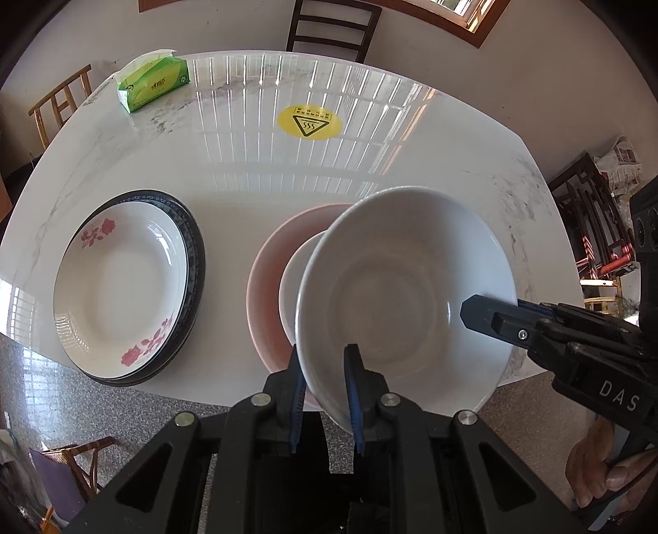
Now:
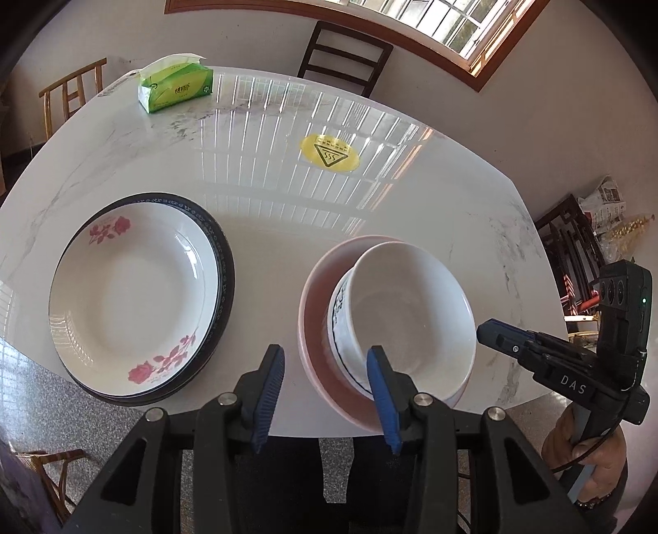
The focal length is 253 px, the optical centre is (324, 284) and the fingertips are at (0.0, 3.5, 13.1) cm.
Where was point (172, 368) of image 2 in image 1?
[154, 349]
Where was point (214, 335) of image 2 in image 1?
[189, 316]
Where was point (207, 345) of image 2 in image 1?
[184, 325]
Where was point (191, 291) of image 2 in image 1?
[169, 277]
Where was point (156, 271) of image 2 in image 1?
[140, 263]
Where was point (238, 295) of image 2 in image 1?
[211, 275]
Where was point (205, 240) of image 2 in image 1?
[175, 230]
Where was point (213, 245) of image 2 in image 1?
[185, 232]
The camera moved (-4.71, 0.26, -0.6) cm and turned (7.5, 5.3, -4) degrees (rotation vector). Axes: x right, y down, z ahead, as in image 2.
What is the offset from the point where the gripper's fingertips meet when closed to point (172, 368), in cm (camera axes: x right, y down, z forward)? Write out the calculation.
Same point in image 1: (154, 349)
Lens distortion: too large to triangulate
Estimated depth ≈ 14.9 cm
Right of the camera ≈ -10.8 cm
Down from the camera ≈ 6.0 cm
Offset = (right, down, depth) − fingertips = (-10.8, 6.0, 14.9) − (0.0, 3.5, 13.1) = (-10.8, 2.5, 1.8) cm
Between the fingers? no
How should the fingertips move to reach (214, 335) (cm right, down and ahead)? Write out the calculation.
Same point in image 1: (189, 316)
Lens distortion: too large to triangulate
Estimated depth ≈ 17.1 cm
Right of the camera ≈ -8.1 cm
Down from the camera ≈ 3.8 cm
Offset = (right, down, depth) − fingertips = (-8.1, 3.8, 17.1) − (0.0, 3.5, 13.1) = (-8.1, 0.3, 4.0) cm
Between the fingers? no
